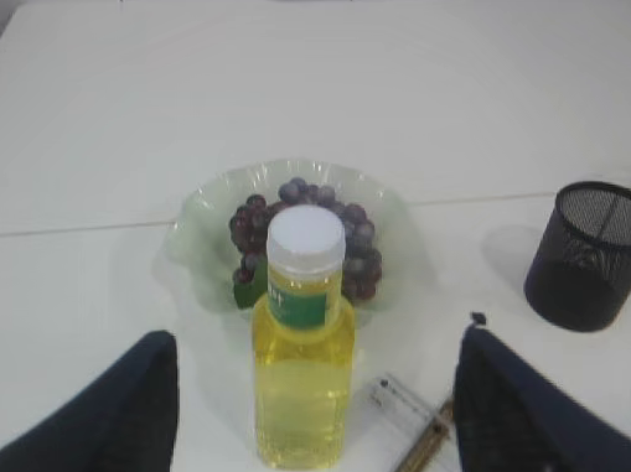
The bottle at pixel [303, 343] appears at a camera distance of 0.338 m.
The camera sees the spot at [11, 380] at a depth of 0.469 m.
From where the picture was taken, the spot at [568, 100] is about 0.813 m away.
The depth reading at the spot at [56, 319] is 0.514 m.
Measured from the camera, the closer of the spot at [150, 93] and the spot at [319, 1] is the spot at [150, 93].
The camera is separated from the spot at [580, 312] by 0.511 m.
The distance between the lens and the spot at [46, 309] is 0.522 m.
